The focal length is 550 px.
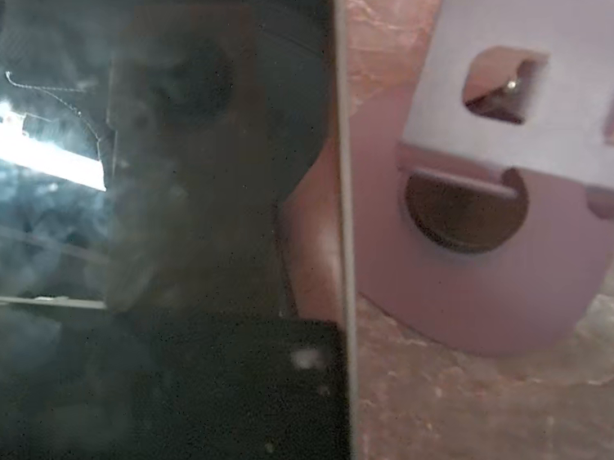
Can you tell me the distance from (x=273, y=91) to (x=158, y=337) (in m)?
0.031

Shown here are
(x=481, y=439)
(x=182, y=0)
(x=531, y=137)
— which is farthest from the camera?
(x=481, y=439)

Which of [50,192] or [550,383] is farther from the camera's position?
[550,383]

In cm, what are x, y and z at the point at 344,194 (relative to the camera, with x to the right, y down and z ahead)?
(0.3, -0.4, 6.8)

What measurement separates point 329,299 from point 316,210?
0.010m

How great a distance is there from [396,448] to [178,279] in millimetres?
123

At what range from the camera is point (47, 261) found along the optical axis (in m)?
0.063

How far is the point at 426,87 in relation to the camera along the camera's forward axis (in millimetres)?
133

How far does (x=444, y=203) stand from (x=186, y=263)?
139 millimetres

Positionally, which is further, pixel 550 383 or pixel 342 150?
pixel 550 383

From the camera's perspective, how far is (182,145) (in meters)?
0.063

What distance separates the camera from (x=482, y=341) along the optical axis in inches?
7.30

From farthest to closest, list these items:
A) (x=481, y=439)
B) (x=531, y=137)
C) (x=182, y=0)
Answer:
1. (x=481, y=439)
2. (x=531, y=137)
3. (x=182, y=0)

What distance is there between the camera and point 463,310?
18.8cm

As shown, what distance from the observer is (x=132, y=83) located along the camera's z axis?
0.061m

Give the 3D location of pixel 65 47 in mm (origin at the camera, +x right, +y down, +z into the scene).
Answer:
(-27, -20, 58)

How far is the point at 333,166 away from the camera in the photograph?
2.63 inches

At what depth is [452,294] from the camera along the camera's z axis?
0.189 meters

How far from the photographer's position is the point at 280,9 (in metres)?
0.062

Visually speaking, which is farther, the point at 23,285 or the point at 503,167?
the point at 503,167

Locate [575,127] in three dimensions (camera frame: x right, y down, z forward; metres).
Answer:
(0.051, -0.020, 0.135)

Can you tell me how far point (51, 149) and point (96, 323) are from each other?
21 millimetres
